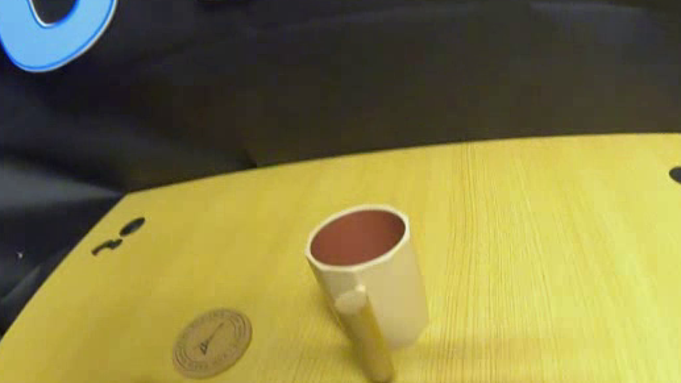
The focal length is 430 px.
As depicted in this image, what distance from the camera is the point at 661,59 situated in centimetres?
40.2

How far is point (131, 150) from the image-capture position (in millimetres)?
685

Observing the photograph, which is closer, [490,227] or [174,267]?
[490,227]

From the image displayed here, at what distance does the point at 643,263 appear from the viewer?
290 millimetres

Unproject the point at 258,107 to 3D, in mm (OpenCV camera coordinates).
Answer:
(-118, -137, 587)

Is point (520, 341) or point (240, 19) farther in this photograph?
point (240, 19)

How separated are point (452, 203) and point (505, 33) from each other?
24.1 centimetres

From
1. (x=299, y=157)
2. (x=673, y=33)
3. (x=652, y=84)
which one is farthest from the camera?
(x=299, y=157)

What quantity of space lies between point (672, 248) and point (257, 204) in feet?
1.667

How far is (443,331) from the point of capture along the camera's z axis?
30.1cm

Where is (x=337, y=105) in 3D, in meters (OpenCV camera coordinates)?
(-0.007, -0.132, 0.568)

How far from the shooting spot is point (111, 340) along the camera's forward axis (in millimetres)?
419

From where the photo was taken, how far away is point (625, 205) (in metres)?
0.366

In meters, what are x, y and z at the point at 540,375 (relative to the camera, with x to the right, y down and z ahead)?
(0.131, 0.138, 0.234)

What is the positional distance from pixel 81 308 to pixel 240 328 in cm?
31.1

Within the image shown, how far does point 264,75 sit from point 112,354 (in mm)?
425

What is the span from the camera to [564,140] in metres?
0.525

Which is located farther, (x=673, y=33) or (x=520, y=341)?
(x=673, y=33)

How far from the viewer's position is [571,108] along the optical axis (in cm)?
49.7

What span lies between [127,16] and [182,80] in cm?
14.5

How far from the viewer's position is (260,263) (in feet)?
1.520

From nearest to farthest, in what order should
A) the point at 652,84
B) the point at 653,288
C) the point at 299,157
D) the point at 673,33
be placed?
1. the point at 653,288
2. the point at 673,33
3. the point at 652,84
4. the point at 299,157

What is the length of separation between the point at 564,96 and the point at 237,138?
1.543ft
